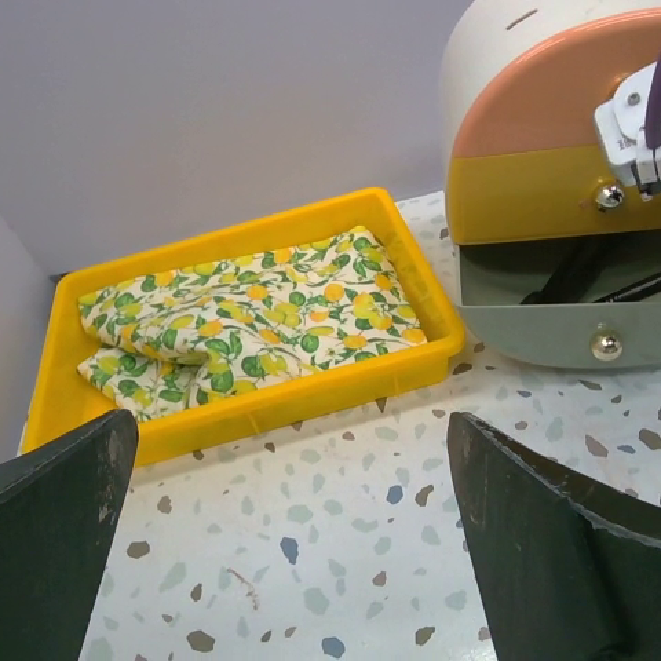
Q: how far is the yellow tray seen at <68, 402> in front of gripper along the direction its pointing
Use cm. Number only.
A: 20.8
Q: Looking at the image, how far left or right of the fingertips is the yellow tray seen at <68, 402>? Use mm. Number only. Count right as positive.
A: -227
